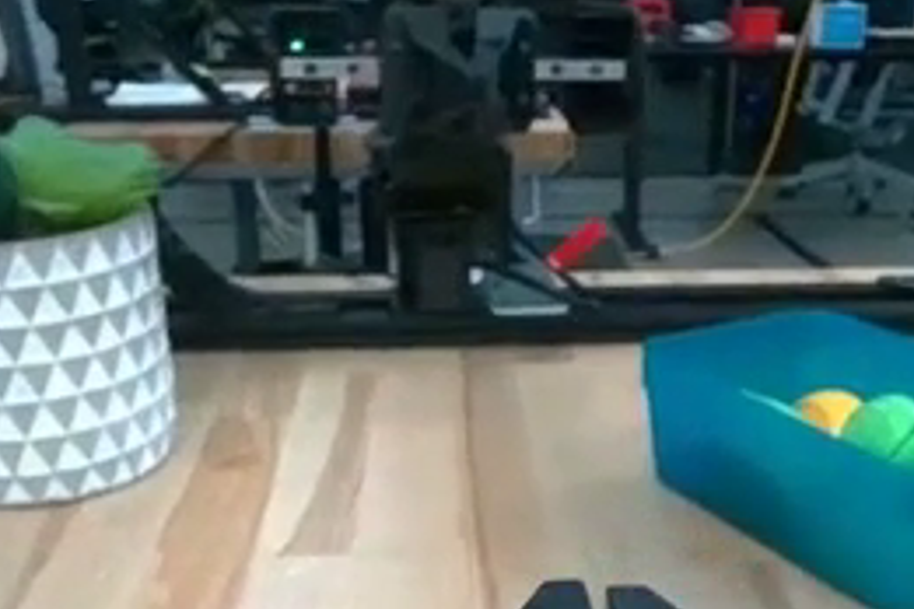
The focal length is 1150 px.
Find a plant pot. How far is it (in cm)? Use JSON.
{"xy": [19, 323], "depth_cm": 49.7}
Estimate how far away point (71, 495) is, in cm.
53.5
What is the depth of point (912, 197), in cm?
518.8
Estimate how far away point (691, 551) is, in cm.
49.7
